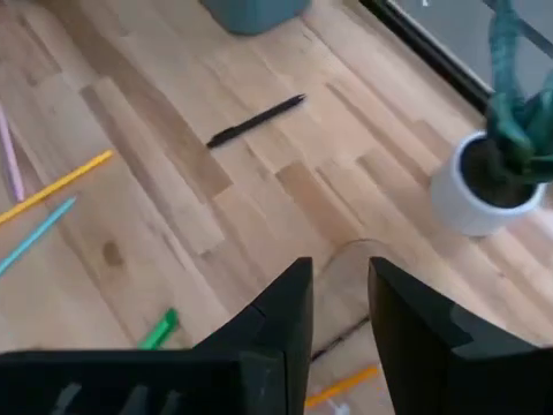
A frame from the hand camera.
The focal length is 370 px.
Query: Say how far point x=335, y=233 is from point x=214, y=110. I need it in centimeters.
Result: around 22 centimeters
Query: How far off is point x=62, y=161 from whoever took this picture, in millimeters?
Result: around 465 millimeters
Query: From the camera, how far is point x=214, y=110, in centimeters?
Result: around 49 centimeters
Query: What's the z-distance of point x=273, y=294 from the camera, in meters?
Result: around 0.08 meters
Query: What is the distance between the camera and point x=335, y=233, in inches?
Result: around 17 inches
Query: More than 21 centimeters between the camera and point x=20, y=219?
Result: yes
